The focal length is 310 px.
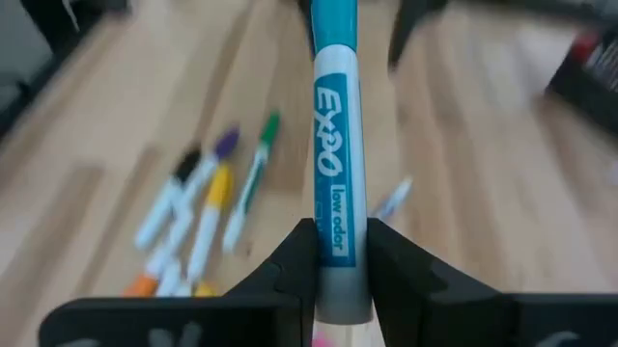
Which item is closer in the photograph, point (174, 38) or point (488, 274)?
point (488, 274)

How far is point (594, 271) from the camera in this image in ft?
0.871

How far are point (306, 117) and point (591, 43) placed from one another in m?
0.331

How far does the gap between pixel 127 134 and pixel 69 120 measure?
5.0 cm

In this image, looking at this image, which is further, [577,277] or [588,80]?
[588,80]

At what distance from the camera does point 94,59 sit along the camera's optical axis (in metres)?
0.300

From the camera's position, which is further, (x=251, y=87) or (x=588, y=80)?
(x=588, y=80)

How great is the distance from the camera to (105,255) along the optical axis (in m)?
0.206

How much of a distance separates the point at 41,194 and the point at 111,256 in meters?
0.073

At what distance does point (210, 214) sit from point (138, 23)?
254 millimetres

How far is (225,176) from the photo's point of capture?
24.4 centimetres

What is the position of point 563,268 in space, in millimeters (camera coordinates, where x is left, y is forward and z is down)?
(-214, 262, 79)

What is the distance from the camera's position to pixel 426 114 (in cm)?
33.9

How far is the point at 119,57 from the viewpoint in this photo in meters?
0.307

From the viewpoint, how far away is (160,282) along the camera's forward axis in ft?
0.648

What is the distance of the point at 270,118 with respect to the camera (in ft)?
0.966

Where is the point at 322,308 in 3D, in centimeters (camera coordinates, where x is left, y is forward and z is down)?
(-0.4, 9.4, 4.0)

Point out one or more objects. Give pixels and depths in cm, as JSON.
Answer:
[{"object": "teal marker", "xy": [334, 145], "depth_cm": 10.7}]
